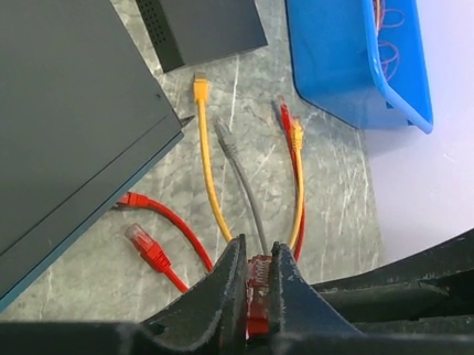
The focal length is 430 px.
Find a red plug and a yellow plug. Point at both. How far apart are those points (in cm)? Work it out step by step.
Red plug: pixel (151, 250), depth ≈ 32.2 cm
Yellow plug: pixel (200, 77), depth ≈ 40.6 cm
Gap in the image plane ≈ 15.4 cm
Depth gap = 40.6 - 32.2 = 8.4 cm
Distance = √(gap in the image plane² + depth gap²) = √(15.4² + 8.4²) = 17.5 cm
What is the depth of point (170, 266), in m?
0.336
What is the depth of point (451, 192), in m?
0.774
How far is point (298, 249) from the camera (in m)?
0.525
